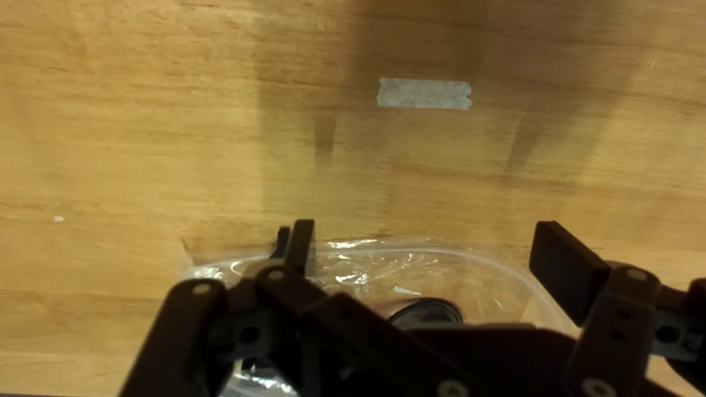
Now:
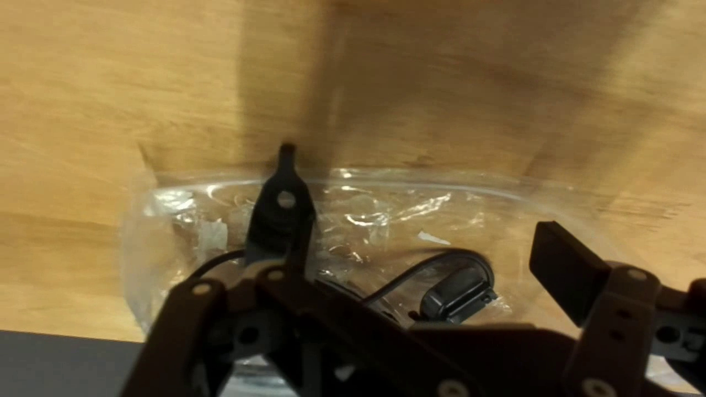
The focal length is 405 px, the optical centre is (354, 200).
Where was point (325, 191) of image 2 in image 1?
[316, 260]
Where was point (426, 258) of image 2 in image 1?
[404, 307]
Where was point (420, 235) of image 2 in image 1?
[395, 288]
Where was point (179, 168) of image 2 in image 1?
[209, 252]
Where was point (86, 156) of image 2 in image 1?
[144, 248]
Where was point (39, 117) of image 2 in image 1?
[116, 225]
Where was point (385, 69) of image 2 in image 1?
[343, 175]
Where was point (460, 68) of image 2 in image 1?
[393, 169]
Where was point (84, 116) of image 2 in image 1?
[145, 222]
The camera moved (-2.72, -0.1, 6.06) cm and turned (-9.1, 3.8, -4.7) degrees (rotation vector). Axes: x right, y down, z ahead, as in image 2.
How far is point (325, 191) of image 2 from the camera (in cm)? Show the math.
Same point in image 1: (316, 260)
Lens distortion: small
Without the rotation = (316, 260) rotated by (9.1, -3.8, 4.7) degrees = (287, 191)
Disparity in x = 287 - 325 = -38 px
Pixels from centre = 287 - 354 = -67 px
Depth = (focal length · move right - pixels from centre · move ahead) / disparity = (405 · (-2.72) - (-67) · 6.06) / (-38) = (-1101.6 - (-406.02)) / (-38) = -695.58 / (-38) = 18.3 cm
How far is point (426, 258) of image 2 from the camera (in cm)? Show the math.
Same point in image 1: (404, 307)
Lens distortion: small
Without the rotation = (404, 307) rotated by (9.1, -3.8, 4.7) degrees = (370, 243)
Disparity in x = 370 - 426 = -56 px
Pixels from centre = 370 - 354 = 16 px
Depth = (focal length · move right - pixels from centre · move ahead) / disparity = (405 · (-2.72) - 16 · 6.06) / (-56) = (-1101.6 - 96.96) / (-56) = -1198.56 / (-56) = 21.4 cm
